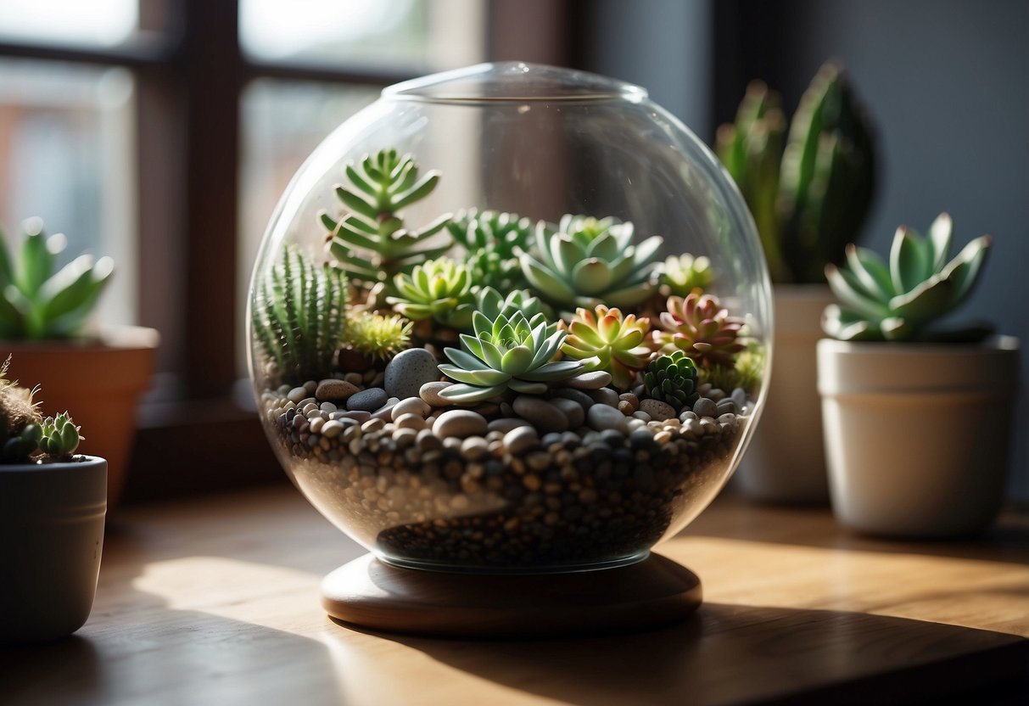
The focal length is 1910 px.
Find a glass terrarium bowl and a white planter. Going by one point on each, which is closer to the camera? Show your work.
Glass terrarium bowl: at (511, 322), depth ≈ 81.1 cm
White planter: at (791, 406), depth ≈ 114.4 cm
Compare the depths: 81.1 < 114.4
Closer to the camera: glass terrarium bowl
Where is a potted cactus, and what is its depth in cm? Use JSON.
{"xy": [798, 247], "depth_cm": 118.8}
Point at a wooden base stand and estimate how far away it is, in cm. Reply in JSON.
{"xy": [510, 600], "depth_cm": 81.8}
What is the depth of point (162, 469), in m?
1.169
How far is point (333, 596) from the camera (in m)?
0.846
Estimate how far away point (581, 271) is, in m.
0.882
